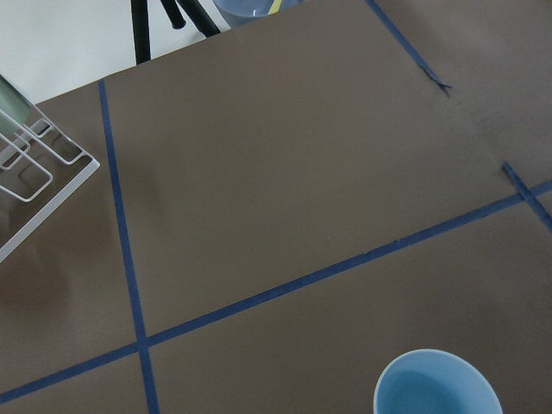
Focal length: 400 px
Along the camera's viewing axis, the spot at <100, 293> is 42cm out.
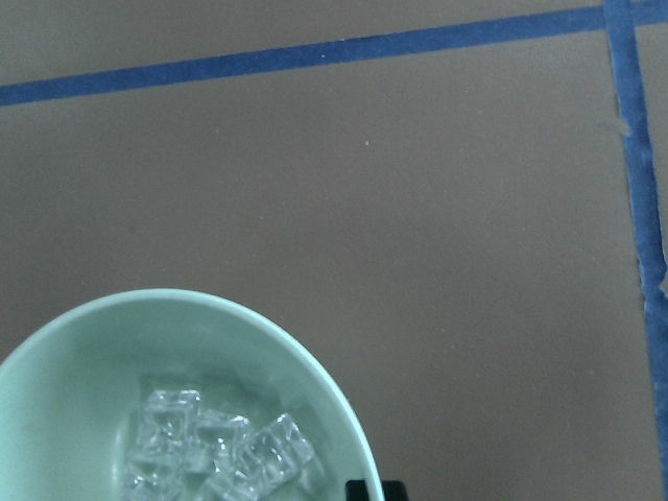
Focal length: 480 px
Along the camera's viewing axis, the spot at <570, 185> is 18cm out.
